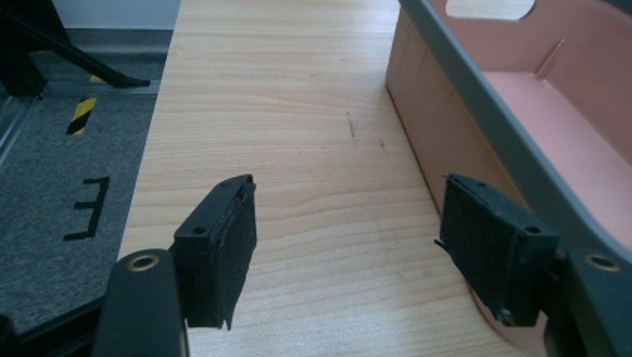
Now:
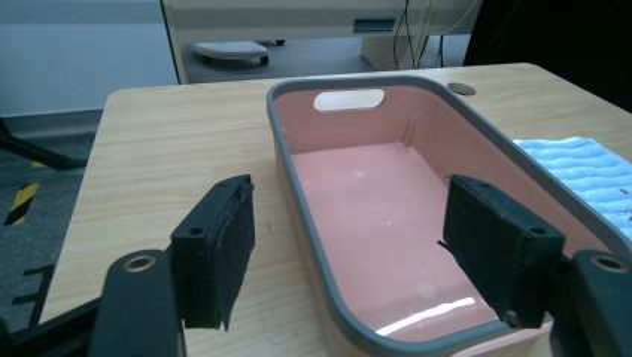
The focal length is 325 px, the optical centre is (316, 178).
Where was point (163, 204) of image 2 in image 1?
[256, 105]
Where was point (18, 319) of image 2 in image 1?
[79, 222]
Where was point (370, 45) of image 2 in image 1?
out of view
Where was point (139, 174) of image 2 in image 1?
[226, 70]
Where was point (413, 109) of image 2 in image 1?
[568, 27]
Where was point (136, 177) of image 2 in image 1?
[223, 73]
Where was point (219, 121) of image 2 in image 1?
[312, 25]
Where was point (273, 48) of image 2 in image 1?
out of view
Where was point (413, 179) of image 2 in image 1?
[553, 116]
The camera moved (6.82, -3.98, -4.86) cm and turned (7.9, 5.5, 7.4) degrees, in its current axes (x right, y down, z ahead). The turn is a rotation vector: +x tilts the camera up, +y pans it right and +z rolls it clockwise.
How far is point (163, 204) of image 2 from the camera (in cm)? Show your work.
Match in image 1: (256, 105)
Lens distortion: small
Corrected for the turn = (256, 105) rotated by (-7.9, -5.5, -7.4) degrees = (218, 160)
Disparity in x = 218 - 163 = 55 px
Pixels from centre = 218 - 316 = -98 px
Depth = (focal length * move right - pixels from centre * move ahead) / disparity = (325 * 6.82 - (-98) * (-4.86)) / 55 = (2216.5 - 476.28) / 55 = 1740.22 / 55 = 31.6 cm
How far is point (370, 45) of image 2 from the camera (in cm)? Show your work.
Match in image 1: out of view, so can't triangulate
Estimated depth ~ 200.6 cm
